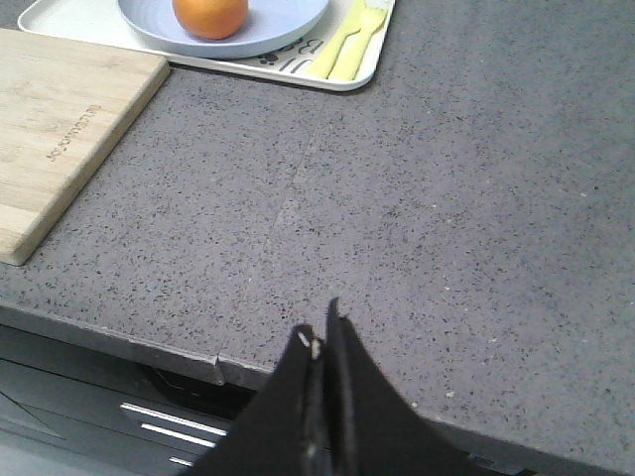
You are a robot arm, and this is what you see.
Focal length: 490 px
Pixel (309, 393) is at a depth of 0.096 m.
A straight line from pixel (175, 94) to pixel (309, 393) would be 0.416 m long.
The camera is separated from pixel (476, 432) by 0.279 m.
The camera sees pixel (277, 274) at a depth of 0.341 m.
In the real scene, pixel (476, 432) and pixel (277, 274) are separated by 0.157 m, point to point.
Along the camera's viewing axis, pixel (175, 94) is 0.460 m out.
The range from the camera to pixel (494, 108) is 0.456 m.
The scene depth at pixel (629, 130) is 0.440 m.
